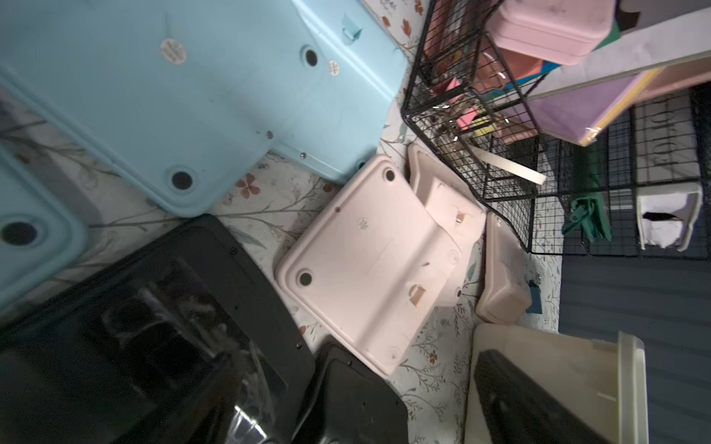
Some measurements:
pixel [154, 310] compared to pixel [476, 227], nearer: pixel [154, 310]
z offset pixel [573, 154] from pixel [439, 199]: 9.2 cm
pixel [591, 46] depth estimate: 20.0 cm
